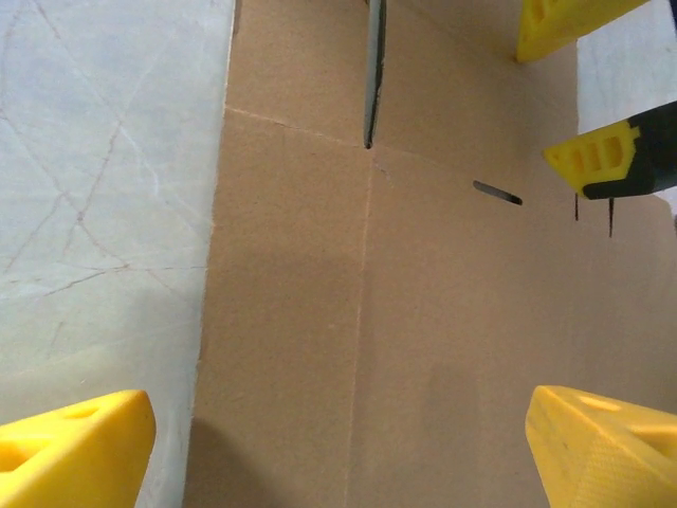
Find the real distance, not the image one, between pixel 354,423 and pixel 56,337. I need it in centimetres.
9.6 cm
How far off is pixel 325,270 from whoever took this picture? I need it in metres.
0.135 m
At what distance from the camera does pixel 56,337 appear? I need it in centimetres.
9.2 cm
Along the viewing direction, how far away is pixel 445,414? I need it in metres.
0.175 m
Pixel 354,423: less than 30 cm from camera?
Yes
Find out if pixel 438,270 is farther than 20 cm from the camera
No
